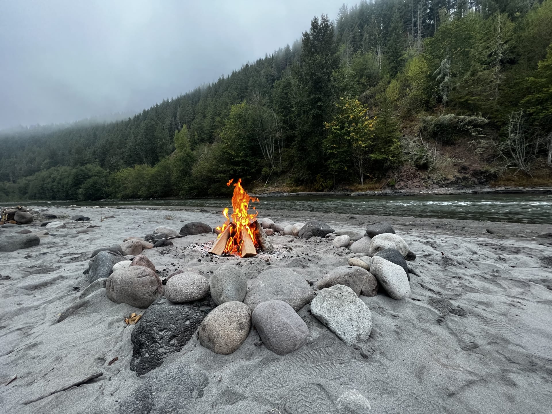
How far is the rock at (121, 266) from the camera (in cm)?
374.2
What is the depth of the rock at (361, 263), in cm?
347.3
